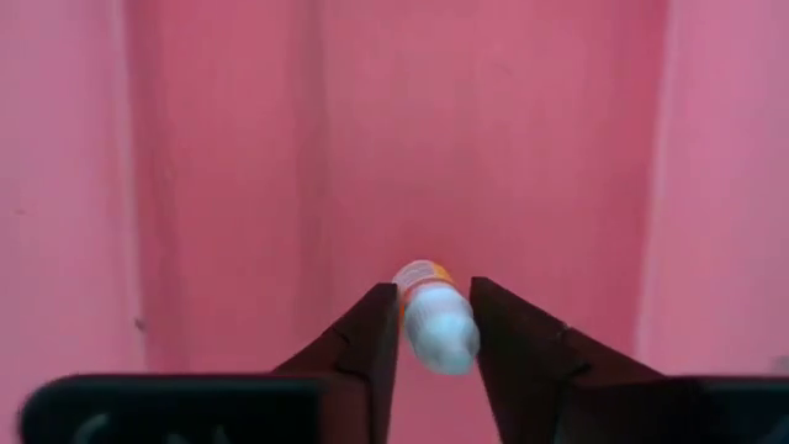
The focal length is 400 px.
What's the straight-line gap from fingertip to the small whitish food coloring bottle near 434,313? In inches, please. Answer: 0.8
